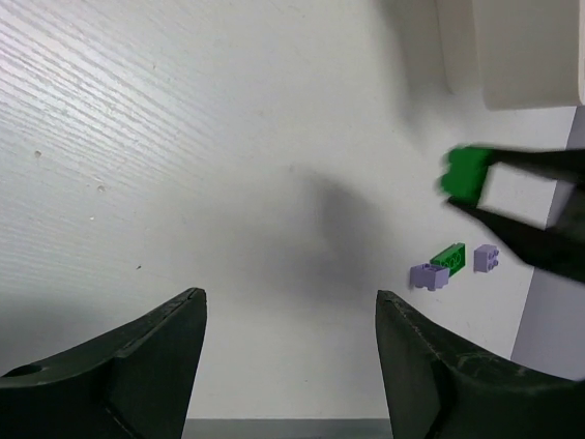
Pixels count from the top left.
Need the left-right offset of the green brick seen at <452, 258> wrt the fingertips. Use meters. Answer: right 0.191 m
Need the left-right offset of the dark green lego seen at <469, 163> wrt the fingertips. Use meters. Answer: right 0.108 m
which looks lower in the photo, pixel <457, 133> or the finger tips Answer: the finger tips
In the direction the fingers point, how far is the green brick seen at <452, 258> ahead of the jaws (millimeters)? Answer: ~238 mm
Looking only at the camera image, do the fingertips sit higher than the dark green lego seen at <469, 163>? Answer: no
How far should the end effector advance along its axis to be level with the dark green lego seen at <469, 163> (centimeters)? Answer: ~12.4 cm
